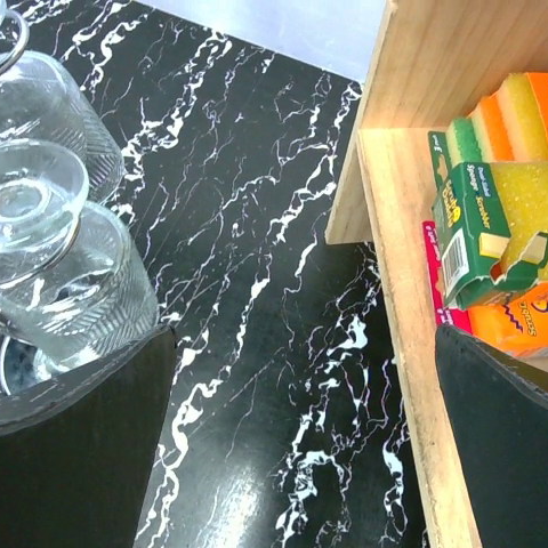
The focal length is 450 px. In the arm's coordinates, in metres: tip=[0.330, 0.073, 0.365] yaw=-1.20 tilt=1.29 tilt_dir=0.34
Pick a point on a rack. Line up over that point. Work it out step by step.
Rack: at (445, 54)
Spot straight below the gripper: (282, 432)
Offset right in the image ≈ 0.095 m
Offset up in the image ≈ 0.206 m
Image right, in the arm's axes = (cos(yaw), sin(yaw)) = (cos(-1.20), sin(-1.20)) = (0.362, -0.932)
Image up, in the arm's axes = (-sin(yaw), cos(yaw)) = (0.932, 0.362)
Move = offset right * image right + offset up * image up = 0.095 * (0.362, -0.932) + 0.206 * (0.932, 0.362) = (0.226, -0.014) m
Target = tip + move = (0.330, 0.073) + (0.226, -0.014) = (0.556, 0.059) m
Length of the move = sqrt(0.226^2 + (-0.014)^2) = 0.226 m
Lined up before the move (within 0.02 m)? 0.226 >= 0.02, so no
